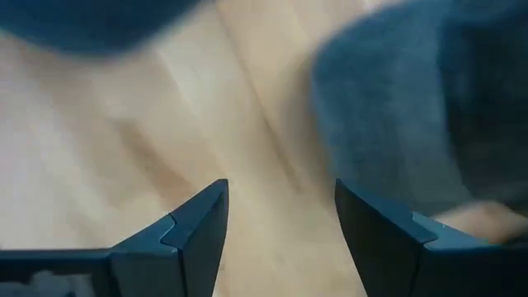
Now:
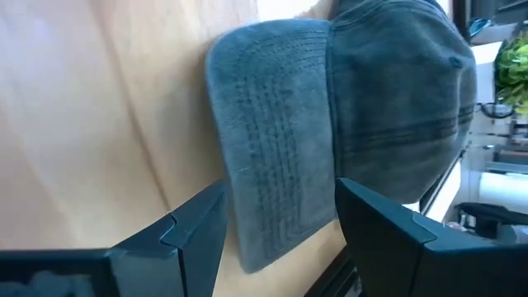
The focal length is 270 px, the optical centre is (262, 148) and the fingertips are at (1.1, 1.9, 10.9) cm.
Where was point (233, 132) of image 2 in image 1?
[330, 120]
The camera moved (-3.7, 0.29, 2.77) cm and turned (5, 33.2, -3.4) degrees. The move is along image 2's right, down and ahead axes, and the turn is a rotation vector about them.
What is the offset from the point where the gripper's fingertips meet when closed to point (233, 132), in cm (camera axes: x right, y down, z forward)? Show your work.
In image 1: (330, 120)
Lens distortion: small
Without the rotation = (330, 120) rotated by (-5, -33.2, 3.4) degrees = (170, 143)
Parallax in x = 170 − 233 = -63 px
Pixels from centre = 170 − 262 = -92 px
Depth = (focal length × move right − pixels from centre × move ahead) / parallax = (270 × (-3.7) − (-92) × 2.77) / (-63) = (-999 − (-254.84)) / (-63) = -744.16 / (-63) = 11.8 cm
Right of the camera = (x − centre x) × depth / focal length = (233 − 262) × 11.8 / 270 = -1.3 cm
Down from the camera = (y − centre y) × depth / focal length = (132 − 148) × 11.8 / 270 = -0.7 cm
From the fingertips = (right, down, depth) − fingertips = (-1.3, -0.7, 11.8) − (1.1, 1.9, 10.9) = (-2.4, -2.6, 0.9) cm
Would the fingertips close on that exact spot? no
